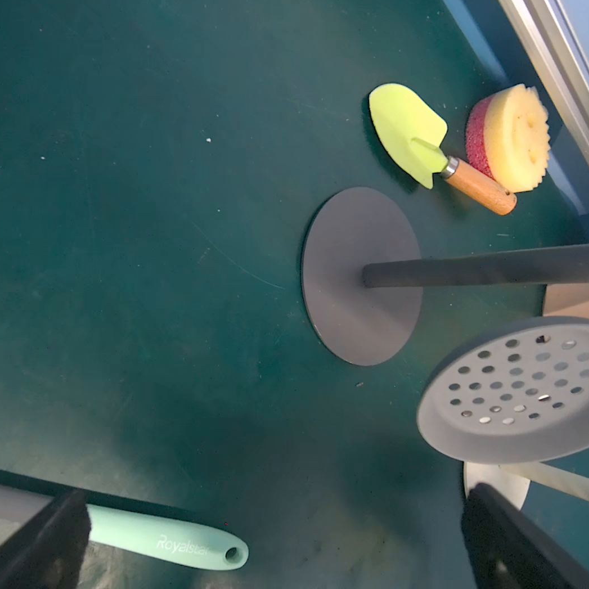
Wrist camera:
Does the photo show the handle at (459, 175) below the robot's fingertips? Nope
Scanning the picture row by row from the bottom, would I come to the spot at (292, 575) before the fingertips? Yep
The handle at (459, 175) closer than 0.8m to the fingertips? Yep
